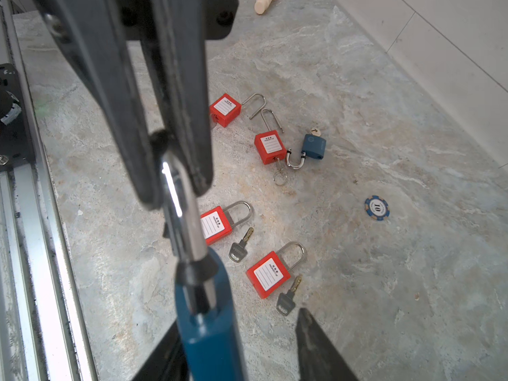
[request] Starting at the loose key at [240, 247] in the picture, which horizontal direction leads away from the blue chip at [376, 207], left or right?
[reply] left
[request] Split the photo with one vertical cut so the loose key at [240, 247] and the blue chip at [376, 207] land in different parts: is the loose key at [240, 247] in the left or right part?
[reply] left
